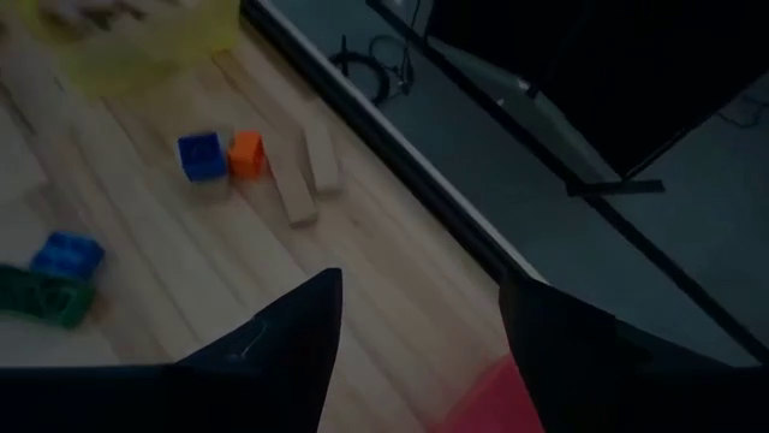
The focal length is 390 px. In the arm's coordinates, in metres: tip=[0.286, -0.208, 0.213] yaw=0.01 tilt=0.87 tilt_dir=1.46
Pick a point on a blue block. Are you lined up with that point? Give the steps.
Blue block: pixel (70, 256)
Spot straight below the gripper: (362, 378)
Gap right in the picture: about -0.224 m
Gap up in the picture: about 0.077 m
Picture right, in the arm's axes = (cos(yaw), sin(yaw)) = (cos(0.01), sin(0.01)) = (1.000, 0.010)
Picture up, in the arm's axes = (-sin(yaw), cos(yaw)) = (-0.010, 1.000)
Move = gap right * picture right + gap up * picture up = -0.224 * (1.000, 0.010) + 0.077 * (-0.010, 1.000) = (-0.225, 0.075) m
Goal = tip + move = (0.286, -0.208) + (-0.225, 0.075) = (0.061, -0.133) m
Length of the move = sqrt((-0.225)^2 + 0.075^2) = 0.237 m
Lined up (within 0.02 m)? 0.237 >= 0.02, so no
